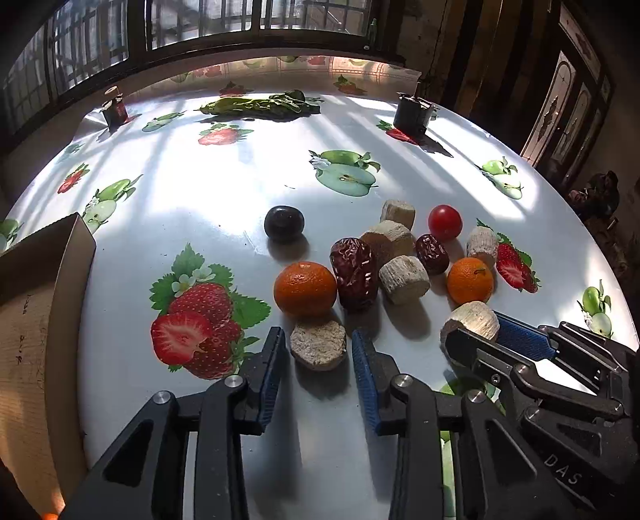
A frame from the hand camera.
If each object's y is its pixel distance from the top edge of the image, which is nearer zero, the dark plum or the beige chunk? The dark plum.
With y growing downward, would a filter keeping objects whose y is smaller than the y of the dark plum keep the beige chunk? No.
